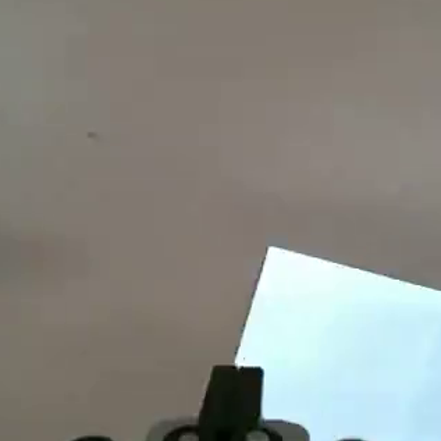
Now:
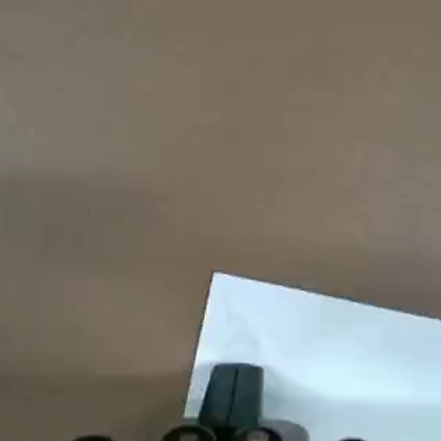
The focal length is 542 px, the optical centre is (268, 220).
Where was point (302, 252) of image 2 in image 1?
[304, 243]
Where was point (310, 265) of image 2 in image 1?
[307, 248]
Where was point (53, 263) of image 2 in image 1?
[199, 242]
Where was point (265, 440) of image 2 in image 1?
on the gripper
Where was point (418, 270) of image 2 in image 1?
[351, 253]
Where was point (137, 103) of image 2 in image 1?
[240, 175]
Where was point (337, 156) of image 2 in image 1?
[322, 203]
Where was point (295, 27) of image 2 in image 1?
[310, 145]
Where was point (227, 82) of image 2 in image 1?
[279, 168]
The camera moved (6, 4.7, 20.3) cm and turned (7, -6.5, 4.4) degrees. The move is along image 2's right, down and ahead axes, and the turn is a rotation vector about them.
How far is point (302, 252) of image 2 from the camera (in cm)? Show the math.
Same point in image 1: (304, 243)
Lens distortion: small
Without the rotation = (304, 243) rotated by (-7, 6.5, -4.4) degrees = (372, 306)
Parallax in x = 372 − 302 = 70 px
Pixels from centre = 372 − 268 = 104 px
Depth = (focal length × move right − pixels from centre × move ahead) ÷ parallax = (542 × 6 − 104 × 20.3) ÷ 70 = (3252 − 2111.2) ÷ 70 = 1140.8 ÷ 70 = 16.3 cm
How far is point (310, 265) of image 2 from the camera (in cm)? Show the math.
Same point in image 1: (307, 248)
Lens distortion: small
Without the rotation = (307, 248) rotated by (-7, 6.5, -4.4) degrees = (375, 311)
Parallax in x = 375 − 310 = 65 px
Pixels from centre = 375 − 268 = 107 px
Depth = (focal length × move right − pixels from centre × move ahead) ÷ parallax = (542 × 6 − 107 × 20.3) ÷ 65 = (3252 − 2172.1) ÷ 65 = 1079.9 ÷ 65 = 16.6 cm
